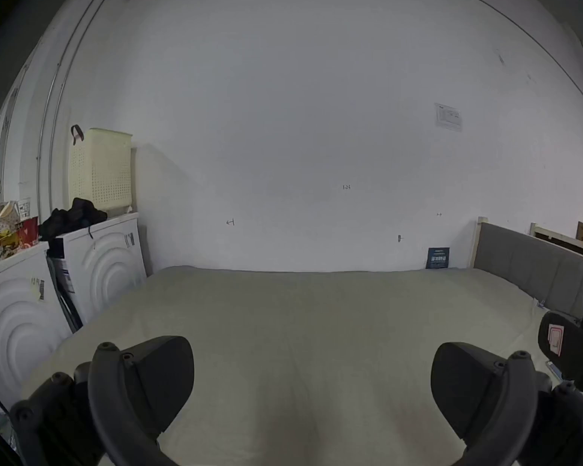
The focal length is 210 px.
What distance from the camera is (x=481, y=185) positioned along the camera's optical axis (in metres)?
1.019

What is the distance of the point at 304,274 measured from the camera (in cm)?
112.6

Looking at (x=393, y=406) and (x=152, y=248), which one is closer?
(x=393, y=406)

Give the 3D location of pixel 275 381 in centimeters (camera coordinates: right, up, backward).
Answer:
(-4.7, -35.9, -43.7)

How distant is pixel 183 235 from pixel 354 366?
117.7 cm

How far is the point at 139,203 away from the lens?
1.209m

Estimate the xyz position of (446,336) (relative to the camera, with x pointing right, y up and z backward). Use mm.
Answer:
(499, -340, -513)

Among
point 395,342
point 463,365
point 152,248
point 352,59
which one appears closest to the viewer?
point 463,365

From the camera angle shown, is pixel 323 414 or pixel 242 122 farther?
pixel 242 122

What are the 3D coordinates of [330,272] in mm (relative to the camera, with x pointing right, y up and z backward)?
(212, -217, -1130)

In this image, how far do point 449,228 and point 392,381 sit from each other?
1.106 meters

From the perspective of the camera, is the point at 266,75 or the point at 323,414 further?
the point at 266,75

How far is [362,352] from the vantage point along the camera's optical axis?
51.8cm

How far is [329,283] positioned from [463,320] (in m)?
0.626

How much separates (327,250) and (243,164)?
0.670 m

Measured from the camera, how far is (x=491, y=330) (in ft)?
1.536

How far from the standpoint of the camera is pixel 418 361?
1.455ft

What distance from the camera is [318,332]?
0.624m

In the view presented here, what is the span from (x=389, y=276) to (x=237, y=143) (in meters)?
1.104

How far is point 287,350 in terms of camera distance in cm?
54.6

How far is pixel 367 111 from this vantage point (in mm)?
1011

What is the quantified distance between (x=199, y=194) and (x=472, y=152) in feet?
5.713

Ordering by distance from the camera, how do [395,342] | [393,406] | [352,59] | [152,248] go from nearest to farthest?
[393,406], [395,342], [352,59], [152,248]
